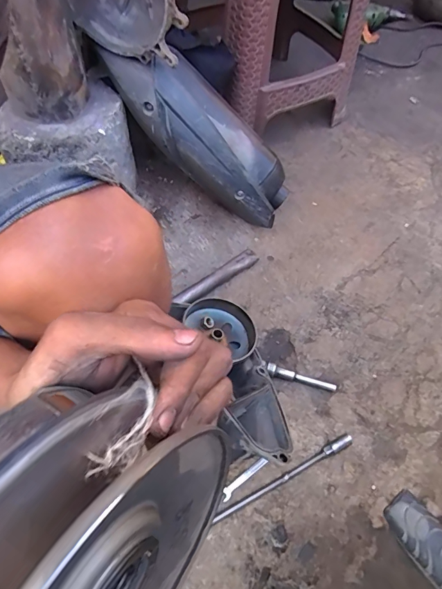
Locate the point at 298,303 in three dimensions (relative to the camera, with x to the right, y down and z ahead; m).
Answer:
(0.138, 0.015, 0.694)

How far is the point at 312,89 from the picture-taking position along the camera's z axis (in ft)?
2.729

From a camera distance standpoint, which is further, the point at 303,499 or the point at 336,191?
the point at 336,191

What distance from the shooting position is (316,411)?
60.2cm

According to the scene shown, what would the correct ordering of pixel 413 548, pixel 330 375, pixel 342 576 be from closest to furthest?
pixel 413 548
pixel 342 576
pixel 330 375

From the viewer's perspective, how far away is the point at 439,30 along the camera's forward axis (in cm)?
125.2

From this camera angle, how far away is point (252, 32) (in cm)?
69.8

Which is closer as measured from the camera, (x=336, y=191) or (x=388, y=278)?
(x=388, y=278)

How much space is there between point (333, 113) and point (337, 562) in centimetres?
90.4

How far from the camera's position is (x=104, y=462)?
13.7cm

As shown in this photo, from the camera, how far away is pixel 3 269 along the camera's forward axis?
0.193 m

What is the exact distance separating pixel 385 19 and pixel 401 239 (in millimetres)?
918

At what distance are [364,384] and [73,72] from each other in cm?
64.7

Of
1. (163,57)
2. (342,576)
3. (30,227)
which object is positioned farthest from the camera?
(163,57)

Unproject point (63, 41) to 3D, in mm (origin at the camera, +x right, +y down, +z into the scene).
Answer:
(-214, -343, 527)

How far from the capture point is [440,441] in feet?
1.926

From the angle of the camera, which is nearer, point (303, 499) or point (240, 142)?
point (303, 499)

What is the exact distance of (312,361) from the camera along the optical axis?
0.642 m

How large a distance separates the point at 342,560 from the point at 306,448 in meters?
0.141

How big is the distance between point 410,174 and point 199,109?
1.703ft

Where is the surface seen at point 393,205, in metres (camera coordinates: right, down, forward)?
(0.363, -0.188, 0.821)

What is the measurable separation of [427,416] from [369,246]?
32.5 centimetres

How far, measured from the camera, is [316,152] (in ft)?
2.979
